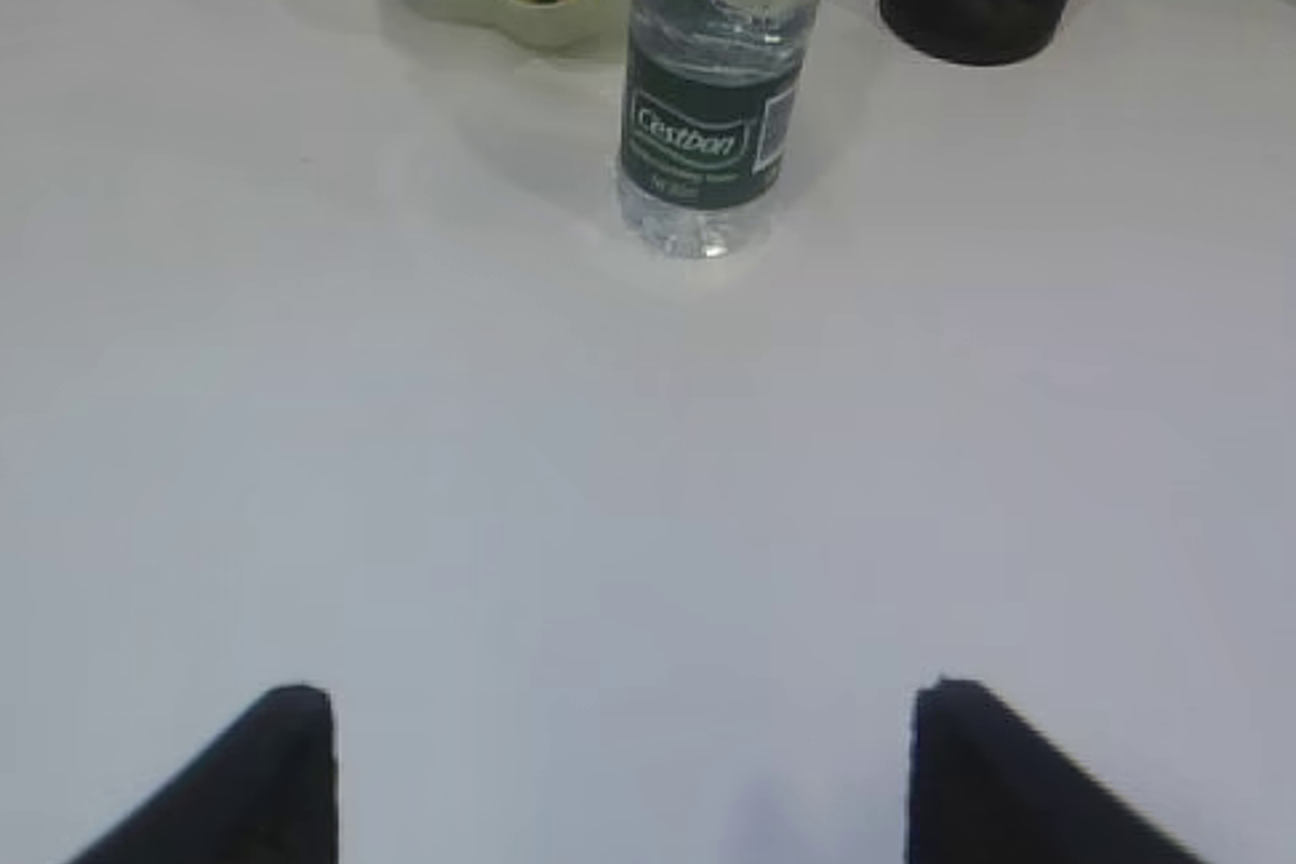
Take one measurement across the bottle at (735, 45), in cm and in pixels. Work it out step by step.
Physical size ≈ 5.8 cm
Opposite edges: (627, 35), (805, 52)
Size in the image = √((805 - 627)² + (52 - 35)²) = 179 px
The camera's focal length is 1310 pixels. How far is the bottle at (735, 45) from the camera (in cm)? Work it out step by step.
Distance from the camera = focal length × physical size / size in the image = 1310 × 5.8 / 179 = 42.4 cm
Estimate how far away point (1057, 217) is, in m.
0.509
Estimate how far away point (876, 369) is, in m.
0.454
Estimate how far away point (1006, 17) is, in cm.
55.1
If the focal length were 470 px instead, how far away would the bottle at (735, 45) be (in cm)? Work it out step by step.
Distance from the camera = focal length × physical size / size in the image = 470 × 5.8 / 179 = 15.2 cm
